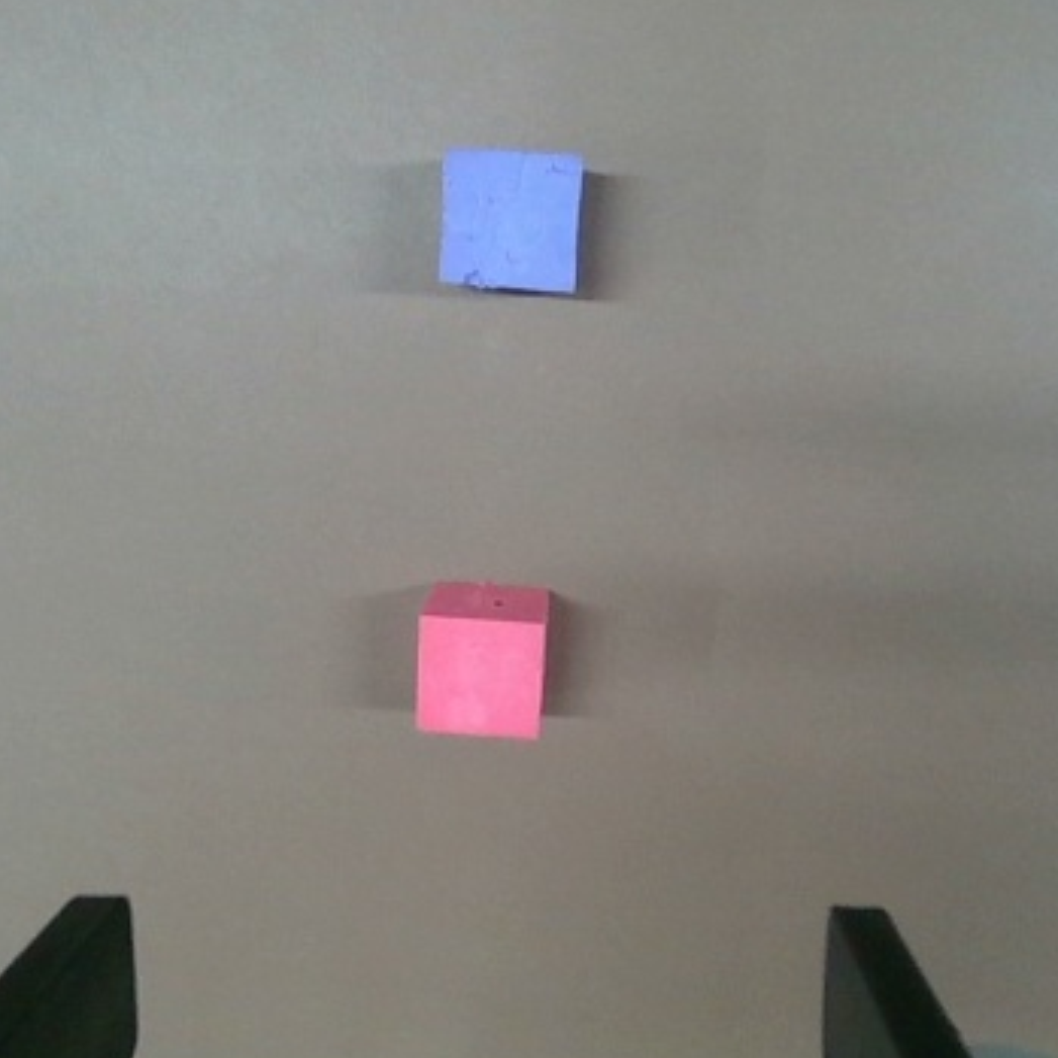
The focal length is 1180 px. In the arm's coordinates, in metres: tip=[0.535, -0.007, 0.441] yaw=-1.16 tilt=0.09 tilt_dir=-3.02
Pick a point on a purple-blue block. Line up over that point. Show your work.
Purple-blue block: at (507, 198)
Going straight down, the gripper lands at: (557, 498)
Error right in the image ≈ -0.018 m
Error up in the image ≈ 0.144 m
Image right, in the arm's axes = (cos(yaw), sin(yaw)) = (cos(-1.16), sin(-1.16)) = (0.399, -0.917)
Image up, in the arm's axes = (-sin(yaw), cos(yaw)) = (0.917, 0.399)
Move = error right · image right + error up · image up = -0.018 · (0.399, -0.917) + 0.144 · (0.917, 0.399) = (0.125, 0.074) m
Goal = tip + move = (0.535, -0.007) + (0.125, 0.074) = (0.660, 0.067) m
Length of the move = √(0.125² + 0.074²) = 0.145 m
Lined up before moving (within 0.02 m)? 0.145 ≥ 0.02, so no
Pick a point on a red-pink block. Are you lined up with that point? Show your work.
Red-pink block: at (480, 635)
Going straight down, the gripper lands at: (557, 498)
Error right in the image ≈ -0.036 m
Error up in the image ≈ -0.057 m
Image right, in the arm's axes = (cos(yaw), sin(yaw)) = (cos(-1.16), sin(-1.16)) = (0.399, -0.917)
Image up, in the arm's axes = (-sin(yaw), cos(yaw)) = (0.917, 0.399)
Move = error right · image right + error up · image up = -0.036 · (0.399, -0.917) + (-0.057) · (0.917, 0.399) = (-0.067, 0.010) m
Goal = tip + move = (0.535, -0.007) + (-0.067, 0.010) = (0.468, 0.003) m
Length of the move = √((-0.067)² + 0.010²) = 0.068 m
Lined up (within 0.02 m)? 0.068 ≥ 0.02, so no
